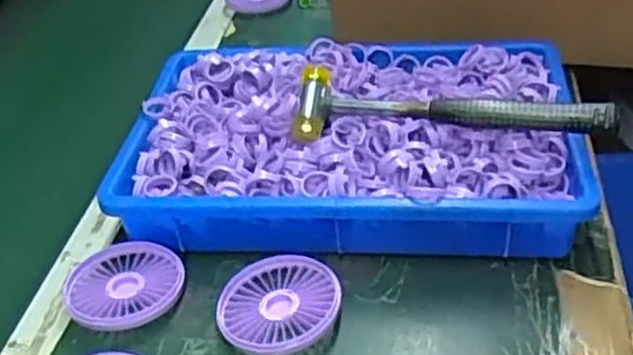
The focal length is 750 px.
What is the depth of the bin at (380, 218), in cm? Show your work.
Edges: (102, 178), (598, 178)
Actual size across the view ≈ 42.2 cm
Size in the image = 598 − 102 = 496 px
Depth = focal length × actual size ÷ size in the image = 750 × 42.2 ÷ 496 = 63.8 cm
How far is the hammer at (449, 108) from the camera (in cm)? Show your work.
Edges: (299, 102), (615, 104)
Actual size across the view ≈ 24.1 cm
Size in the image = √((615 − 299)² + (104 − 102)²) = 316 px
Depth = focal length × actual size ÷ size in the image = 750 × 24.1 ÷ 316 = 57.2 cm
